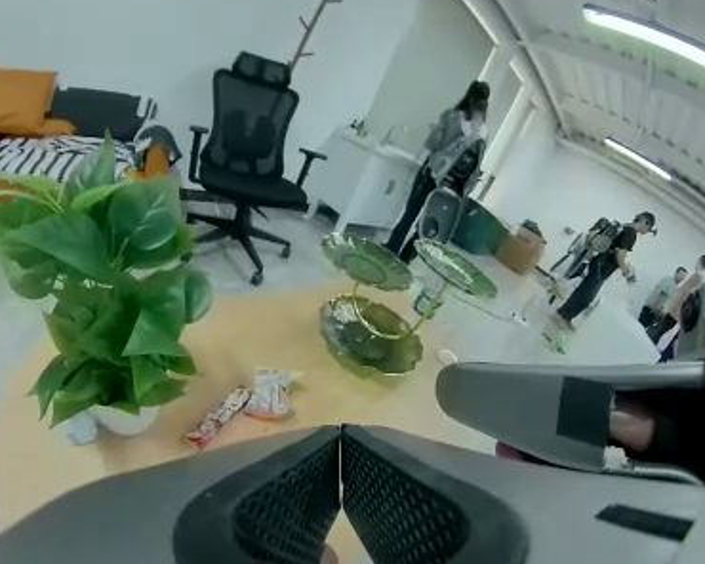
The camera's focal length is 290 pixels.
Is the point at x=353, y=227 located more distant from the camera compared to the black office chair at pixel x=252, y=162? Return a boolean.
true
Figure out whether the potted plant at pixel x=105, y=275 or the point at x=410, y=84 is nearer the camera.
the potted plant at pixel x=105, y=275
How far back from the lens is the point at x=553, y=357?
around 7 feet
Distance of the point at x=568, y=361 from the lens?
around 8 feet
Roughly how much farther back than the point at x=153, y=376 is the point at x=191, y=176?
around 3 feet
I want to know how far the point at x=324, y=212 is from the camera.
around 9 feet
